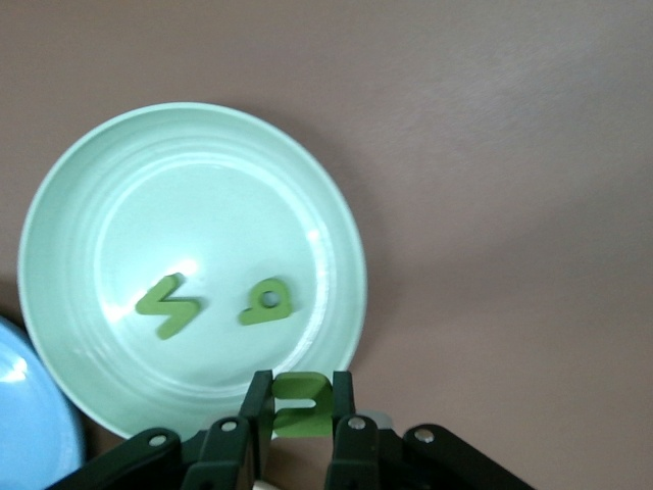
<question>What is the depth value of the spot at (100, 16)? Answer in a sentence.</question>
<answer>The depth of the spot at (100, 16) is 23.6cm.</answer>
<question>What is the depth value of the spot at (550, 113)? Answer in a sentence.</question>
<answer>The depth of the spot at (550, 113) is 22.2cm.</answer>
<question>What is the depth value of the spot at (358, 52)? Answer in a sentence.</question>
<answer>The depth of the spot at (358, 52) is 22.7cm.</answer>
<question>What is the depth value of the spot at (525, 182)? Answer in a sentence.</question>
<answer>The depth of the spot at (525, 182) is 22.6cm.</answer>
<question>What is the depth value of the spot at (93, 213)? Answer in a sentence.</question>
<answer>The depth of the spot at (93, 213) is 23.7cm.</answer>
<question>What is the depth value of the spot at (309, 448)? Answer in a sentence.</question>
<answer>The depth of the spot at (309, 448) is 25.1cm.</answer>
